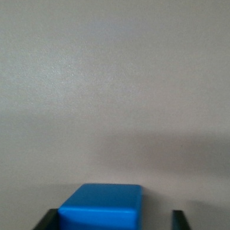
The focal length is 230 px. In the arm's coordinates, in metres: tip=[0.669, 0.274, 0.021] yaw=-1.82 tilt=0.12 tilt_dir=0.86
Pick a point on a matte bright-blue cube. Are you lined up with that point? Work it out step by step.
Matte bright-blue cube: pixel (100, 229)
Spot straight below the gripper: (118, 219)
Offset right in the picture ~ -0.007 m
Offset up in the picture ~ 0.006 m, after correcting for the viewing angle (in raw pixels, the point is below the landing spot)
Picture right, in the arm's axes = (cos(yaw), sin(yaw)) = (cos(-1.82), sin(-1.82)) = (-0.247, -0.969)
Picture up, in the arm's axes = (-sin(yaw), cos(yaw)) = (0.969, -0.247)
Move = offset right * picture right + offset up * picture up = -0.007 * (-0.247, -0.969) + 0.006 * (0.969, -0.247) = (0.008, 0.005) m
Target = tip + move = (0.669, 0.274) + (0.008, 0.005) = (0.677, 0.279) m
Distance to move = sqrt(0.008**2 + 0.005**2) = 0.009 m
Lined up (within 0.02 m)? 0.009 < 0.02, so yes
